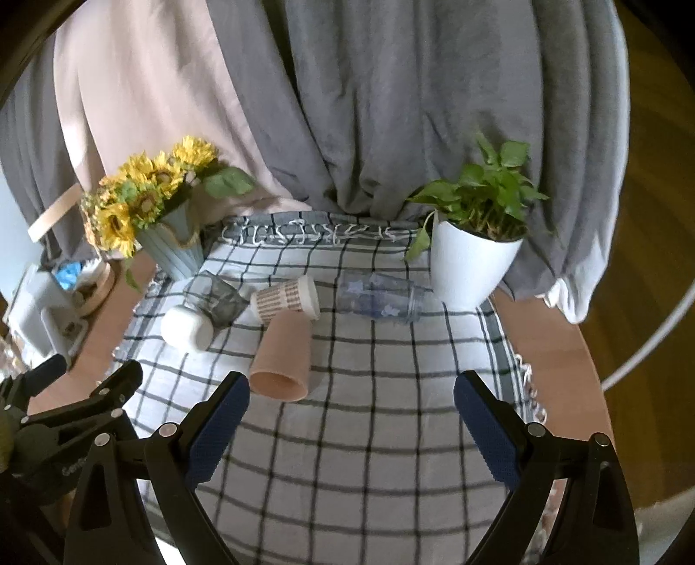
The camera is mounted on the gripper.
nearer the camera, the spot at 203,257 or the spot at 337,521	The spot at 337,521
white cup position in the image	187,326
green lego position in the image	Not in frame
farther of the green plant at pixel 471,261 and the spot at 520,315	The spot at 520,315
